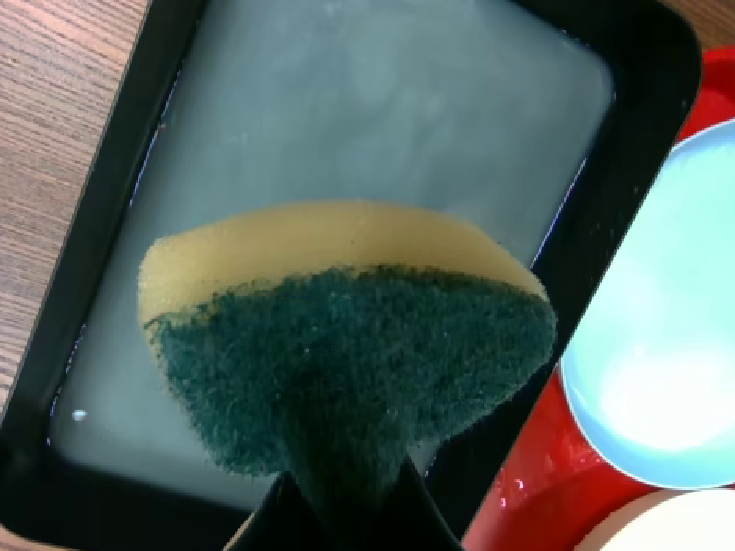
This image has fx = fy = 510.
**Question:** For the log: distance between the spot at pixel 127,149 and the spot at pixel 22,243?
A) 6.3 cm B) 12.8 cm
**Answer:** A

**Question:** How far off is the spot at pixel 315,24 from whoever took this picture?
A) 38.7 cm B) 19.7 cm
**Answer:** B

**Question:** Work out which of the spot at pixel 358,332 and the spot at pixel 486,166 is closer to the camera.
A) the spot at pixel 358,332 B) the spot at pixel 486,166
**Answer:** A

**Question:** Depth estimate for the spot at pixel 22,243, please.
A) 19.4 cm B) 4.4 cm C) 9.2 cm
**Answer:** A

**Question:** What's the z-distance of the spot at pixel 127,149 from the camera?
A) 17.6 cm B) 71.9 cm C) 8.7 cm D) 35.6 cm
**Answer:** A

**Question:** How distant is the spot at pixel 315,24 from the spot at pixel 358,332?
A) 16.7 cm B) 8.1 cm
**Answer:** A

